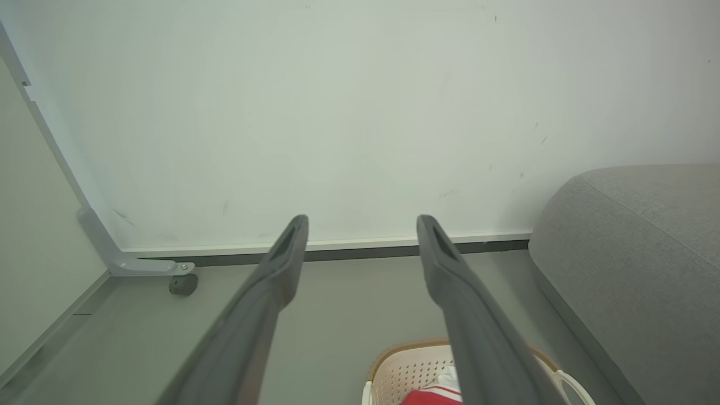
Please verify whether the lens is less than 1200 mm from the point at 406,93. yes
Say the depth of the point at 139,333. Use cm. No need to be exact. 59 cm
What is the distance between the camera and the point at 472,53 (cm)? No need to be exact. 54 cm
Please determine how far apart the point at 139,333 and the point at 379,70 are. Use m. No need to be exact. 0.78 m
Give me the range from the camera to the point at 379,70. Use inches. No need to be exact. 21 in
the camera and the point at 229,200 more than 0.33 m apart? yes
